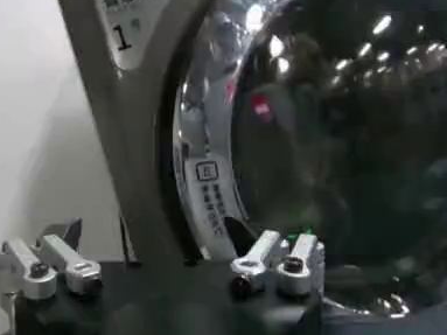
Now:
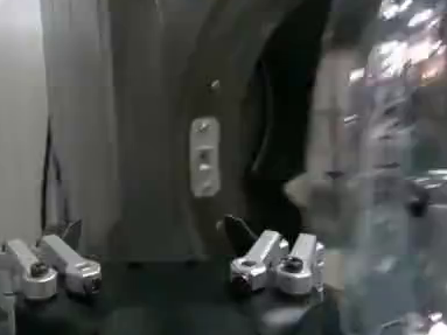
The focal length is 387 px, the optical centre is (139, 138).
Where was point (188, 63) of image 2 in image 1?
[155, 125]
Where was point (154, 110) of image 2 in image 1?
[138, 167]
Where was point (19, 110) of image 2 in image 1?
[90, 175]
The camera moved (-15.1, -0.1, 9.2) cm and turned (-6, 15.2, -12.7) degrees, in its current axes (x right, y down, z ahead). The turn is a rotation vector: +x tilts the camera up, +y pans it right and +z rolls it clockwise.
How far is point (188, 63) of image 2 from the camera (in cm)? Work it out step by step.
Match in image 1: (155, 125)
Lens distortion: small
With the camera's turn undone = (155, 125) rotated by (6, -15.2, 12.7) degrees = (59, 76)
Shift in x = 59 - 188 = -129 px
Pixels from centre = 59 - 139 = -80 px
Depth = (focal length * move right - pixels from centre * move ahead) / shift = (387 * (-15.1) - (-80) * 9.2) / (-129) = (-5843.7 - (-736)) / (-129) = -5107.7 / (-129) = 39.6 cm
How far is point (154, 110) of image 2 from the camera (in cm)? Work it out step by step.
Match in image 1: (138, 167)
Lens distortion: small
With the camera's turn undone = (138, 167) rotated by (6, -15.2, 12.7) degrees = (32, 114)
Shift in x = 32 - 154 = -122 px
Pixels from centre = 32 - 139 = -107 px
Depth = (focal length * move right - pixels from centre * move ahead) / shift = (387 * (-15.1) - (-107) * 9.2) / (-122) = (-5843.7 - (-984.4)) / (-122) = -4859.3 / (-122) = 39.8 cm
